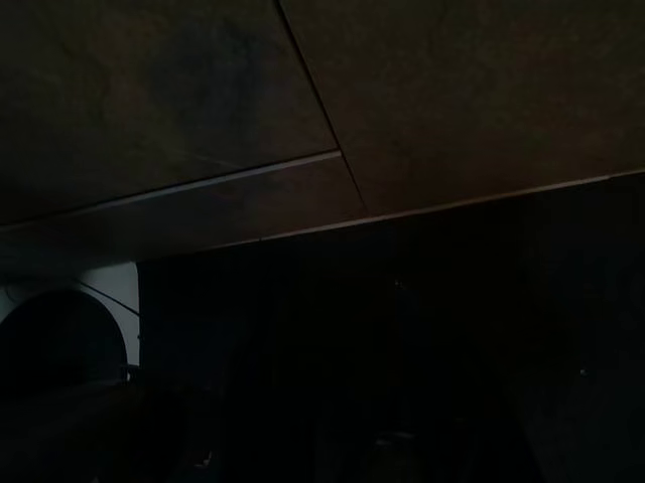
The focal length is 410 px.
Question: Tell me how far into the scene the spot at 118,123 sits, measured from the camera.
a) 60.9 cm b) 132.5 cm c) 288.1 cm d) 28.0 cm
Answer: d

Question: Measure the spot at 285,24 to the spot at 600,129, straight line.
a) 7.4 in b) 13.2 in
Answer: b

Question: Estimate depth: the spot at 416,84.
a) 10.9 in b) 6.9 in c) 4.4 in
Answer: a

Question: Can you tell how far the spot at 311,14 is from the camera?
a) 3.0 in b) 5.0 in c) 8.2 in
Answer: c

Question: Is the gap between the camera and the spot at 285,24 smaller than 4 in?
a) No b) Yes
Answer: a

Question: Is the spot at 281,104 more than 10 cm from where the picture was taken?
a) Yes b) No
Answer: a

